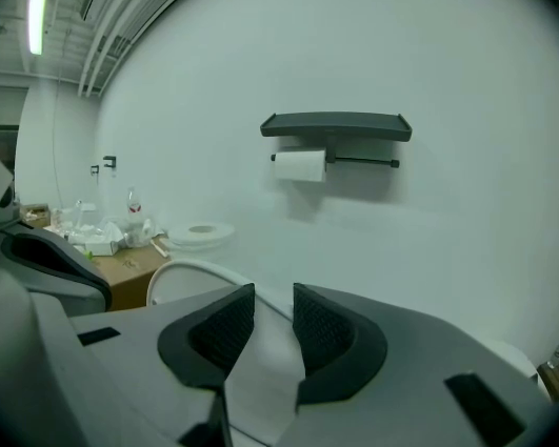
Question: How far from the camera would you say the surface at (262, 234) is? (Unit: meters) Tell me briefly.
Answer: The camera is 0.445 m from the surface at (262, 234).

Question: Which object, the surface at (266, 219) or the surface at (174, 164), has more distance to the camera? Tell me briefly.
Answer: That would be the surface at (174, 164).

Question: Of the two, the surface at (315, 220) and the surface at (181, 235), which is closest to the camera? Tell me briefly.
Answer: Going with the surface at (181, 235).

